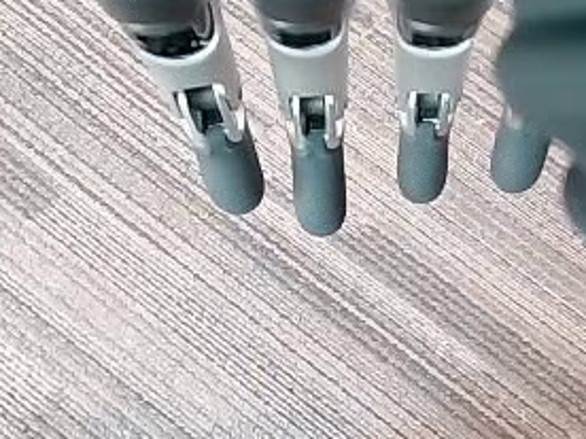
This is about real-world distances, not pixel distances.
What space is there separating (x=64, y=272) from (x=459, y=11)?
47.5 cm

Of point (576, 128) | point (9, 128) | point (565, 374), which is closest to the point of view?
point (576, 128)

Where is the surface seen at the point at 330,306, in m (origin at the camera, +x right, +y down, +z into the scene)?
(0.031, 0.071, 0.516)

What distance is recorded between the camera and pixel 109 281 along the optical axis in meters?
0.53

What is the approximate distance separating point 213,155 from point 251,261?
0.38 m

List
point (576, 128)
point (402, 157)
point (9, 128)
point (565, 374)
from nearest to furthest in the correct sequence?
point (576, 128)
point (402, 157)
point (565, 374)
point (9, 128)

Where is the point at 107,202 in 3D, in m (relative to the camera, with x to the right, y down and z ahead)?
(-0.152, -0.012, 0.556)

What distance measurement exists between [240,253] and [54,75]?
22.7cm

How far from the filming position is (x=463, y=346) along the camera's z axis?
0.49 m

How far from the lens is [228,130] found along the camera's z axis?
0.15 meters

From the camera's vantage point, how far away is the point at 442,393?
1.572ft

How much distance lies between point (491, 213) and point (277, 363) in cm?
22.7

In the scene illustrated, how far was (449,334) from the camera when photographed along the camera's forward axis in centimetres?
50.1

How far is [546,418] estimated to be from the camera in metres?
0.47

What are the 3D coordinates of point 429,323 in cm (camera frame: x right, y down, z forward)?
(11.1, 8.4, 50.5)

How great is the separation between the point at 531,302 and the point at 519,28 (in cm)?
49.7

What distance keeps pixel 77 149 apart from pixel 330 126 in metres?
0.46

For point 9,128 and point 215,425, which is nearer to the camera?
point 215,425

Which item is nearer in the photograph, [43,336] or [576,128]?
[576,128]

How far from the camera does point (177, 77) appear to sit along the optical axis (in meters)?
0.14

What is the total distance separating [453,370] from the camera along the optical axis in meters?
0.49

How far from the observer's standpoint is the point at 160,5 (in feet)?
0.33

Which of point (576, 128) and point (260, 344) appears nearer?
point (576, 128)
